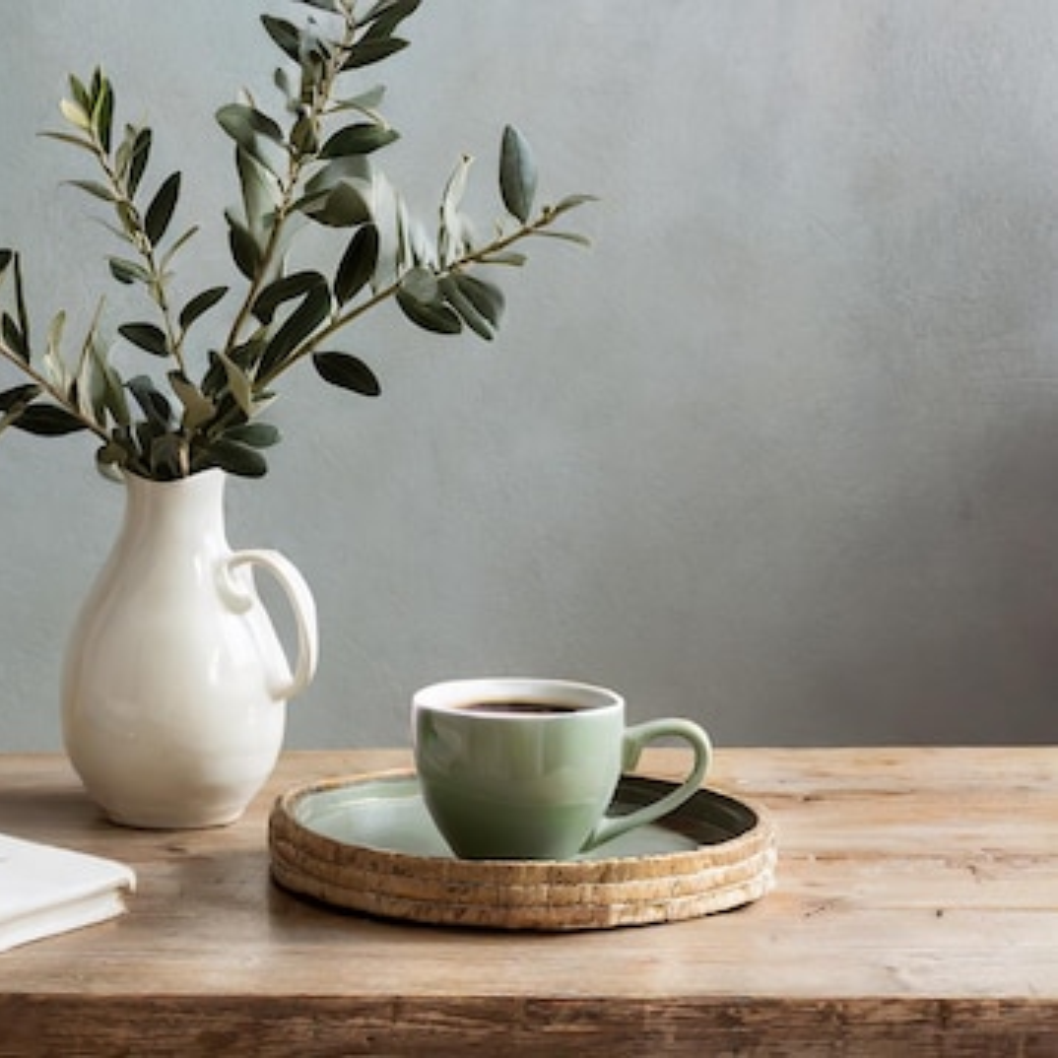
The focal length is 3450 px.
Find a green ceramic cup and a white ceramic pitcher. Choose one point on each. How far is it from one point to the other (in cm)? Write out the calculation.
Green ceramic cup: at (536, 766), depth ≈ 130.7 cm
White ceramic pitcher: at (181, 663), depth ≈ 143.1 cm
Gap in the image plane ≈ 13.7 cm
Depth gap = 143.1 − 130.7 = 12.4 cm
Total distance = √(gap in the image plane² + depth gap²) = √(13.7² + 12.4²) = 18.5 cm
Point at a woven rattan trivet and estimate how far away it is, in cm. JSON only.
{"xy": [524, 896], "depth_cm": 128.4}
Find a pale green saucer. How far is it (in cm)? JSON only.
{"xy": [418, 834], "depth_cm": 140.4}
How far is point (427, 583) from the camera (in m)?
1.756
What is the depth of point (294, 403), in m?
1.738
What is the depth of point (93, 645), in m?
1.449
